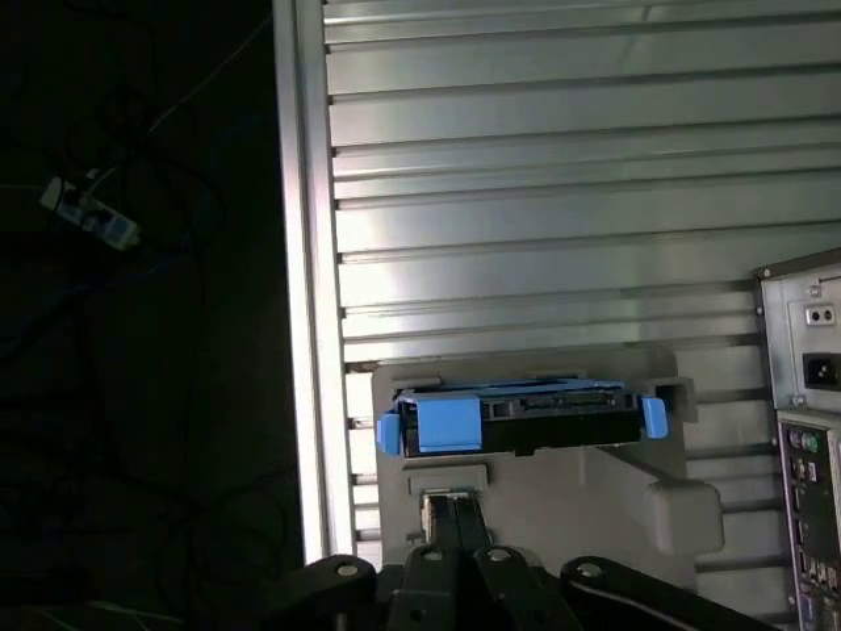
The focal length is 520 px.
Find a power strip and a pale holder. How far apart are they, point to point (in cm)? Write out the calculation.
Power strip: at (90, 214), depth ≈ 115.8 cm
Pale holder: at (590, 508), depth ≈ 36.2 cm
Difference in the image plane ≈ 94.0 cm
Depth difference = 115.8 − 36.2 = 79.6 cm
Distance = √(difference in the image plane² + depth difference²) = √(94.0² + 79.6²) = 123.2 cm
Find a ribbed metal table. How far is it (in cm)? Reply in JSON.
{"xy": [527, 170], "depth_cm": 38.0}
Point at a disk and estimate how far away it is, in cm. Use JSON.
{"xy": [527, 425], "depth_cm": 21.7}
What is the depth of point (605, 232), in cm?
37.8
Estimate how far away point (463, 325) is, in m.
0.37
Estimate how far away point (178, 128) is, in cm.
119.9
